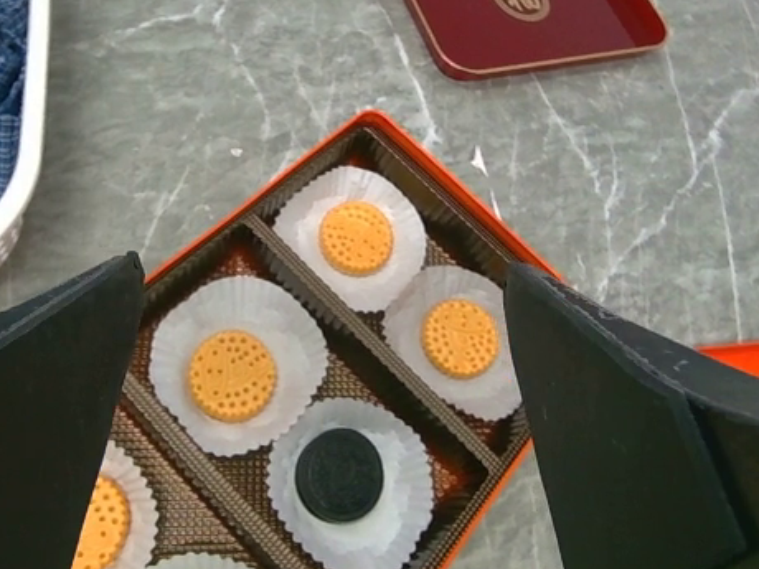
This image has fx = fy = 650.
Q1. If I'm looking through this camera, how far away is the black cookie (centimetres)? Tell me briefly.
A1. Roughly 34.0 centimeters.

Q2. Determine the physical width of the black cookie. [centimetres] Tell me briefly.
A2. Just about 4.7 centimeters.

